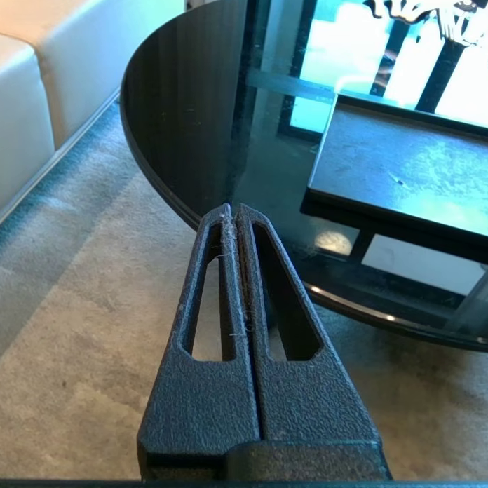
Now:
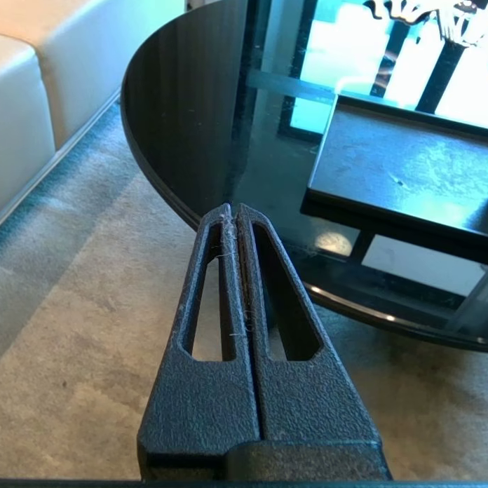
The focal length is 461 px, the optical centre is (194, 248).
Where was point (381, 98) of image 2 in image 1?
[380, 97]
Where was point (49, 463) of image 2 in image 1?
[49, 463]
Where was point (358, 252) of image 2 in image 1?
[358, 251]
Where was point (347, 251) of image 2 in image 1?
[347, 250]
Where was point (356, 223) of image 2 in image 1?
[356, 222]
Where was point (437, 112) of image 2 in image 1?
[437, 111]
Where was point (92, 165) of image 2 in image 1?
[92, 164]
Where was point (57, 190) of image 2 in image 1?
[56, 189]
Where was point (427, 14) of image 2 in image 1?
[427, 13]
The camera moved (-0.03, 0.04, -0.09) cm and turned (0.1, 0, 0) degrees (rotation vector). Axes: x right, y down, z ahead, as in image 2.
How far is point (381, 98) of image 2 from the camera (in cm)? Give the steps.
In image 1: (380, 97)
Lens distortion: small
Corrected for the turn = (380, 97) rotated by (-0.1, 0, 0) degrees = (380, 98)
Shift in x = 380 − 381 = -1 px, too small to triangulate
Depth ≈ 73.7 cm
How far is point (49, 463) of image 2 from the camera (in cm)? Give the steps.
In image 1: (49, 463)
Lens distortion: small
Corrected for the turn = (49, 463) rotated by (-0.1, 0, 0) degrees = (49, 464)
Shift in y = 464 − 463 = 1 px, too small to triangulate
Depth ≈ 75.1 cm
